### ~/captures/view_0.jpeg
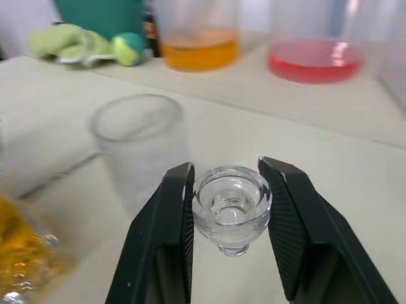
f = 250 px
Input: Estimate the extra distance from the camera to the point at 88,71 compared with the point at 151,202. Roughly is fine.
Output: About 47 cm further away.
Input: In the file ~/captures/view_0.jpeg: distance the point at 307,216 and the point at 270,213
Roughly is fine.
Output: About 2 cm.
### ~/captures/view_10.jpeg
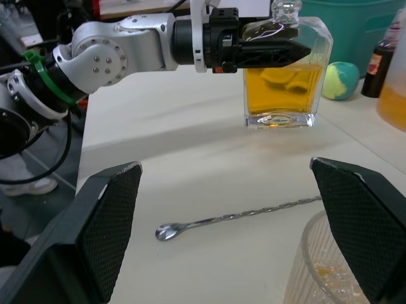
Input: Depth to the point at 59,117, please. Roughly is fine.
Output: Around 29 cm.
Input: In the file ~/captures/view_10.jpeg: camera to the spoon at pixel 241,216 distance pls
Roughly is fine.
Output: Close to 26 cm.
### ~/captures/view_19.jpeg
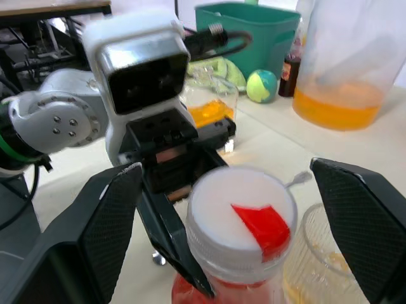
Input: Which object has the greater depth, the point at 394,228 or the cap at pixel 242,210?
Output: The cap at pixel 242,210 is the more distant one.
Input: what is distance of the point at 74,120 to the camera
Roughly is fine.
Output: Estimated at 21 cm.
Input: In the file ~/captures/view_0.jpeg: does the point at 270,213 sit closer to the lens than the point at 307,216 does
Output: No
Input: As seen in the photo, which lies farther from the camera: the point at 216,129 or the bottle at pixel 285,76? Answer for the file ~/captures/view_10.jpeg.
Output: The point at 216,129 is farther.
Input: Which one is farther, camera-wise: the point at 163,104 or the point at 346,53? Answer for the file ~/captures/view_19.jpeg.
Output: The point at 346,53 is the farther one.
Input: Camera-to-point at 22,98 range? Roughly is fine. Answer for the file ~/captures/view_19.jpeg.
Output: I'd estimate 20 cm.
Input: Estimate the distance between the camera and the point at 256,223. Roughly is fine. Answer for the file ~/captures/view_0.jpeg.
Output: I'd estimate 8 cm.
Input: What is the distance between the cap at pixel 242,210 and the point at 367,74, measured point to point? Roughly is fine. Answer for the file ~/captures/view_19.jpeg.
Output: It comes to 44 cm.
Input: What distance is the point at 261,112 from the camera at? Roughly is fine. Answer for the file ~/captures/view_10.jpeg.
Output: It's about 36 cm away.
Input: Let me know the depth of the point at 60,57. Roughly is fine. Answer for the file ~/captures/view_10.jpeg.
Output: The camera is 26 cm from the point at 60,57.
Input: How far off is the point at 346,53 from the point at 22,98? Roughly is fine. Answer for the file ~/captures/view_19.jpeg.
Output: I get 45 cm.
